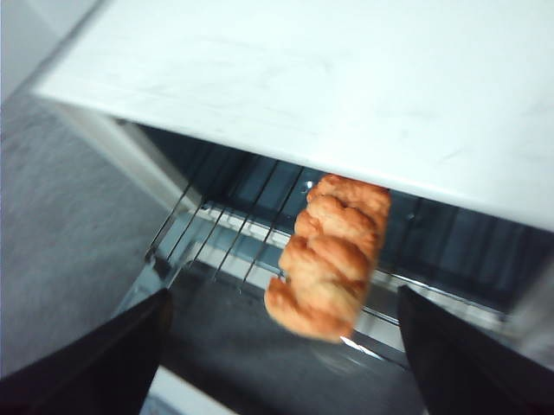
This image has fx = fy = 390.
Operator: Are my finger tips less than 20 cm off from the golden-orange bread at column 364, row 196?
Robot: yep
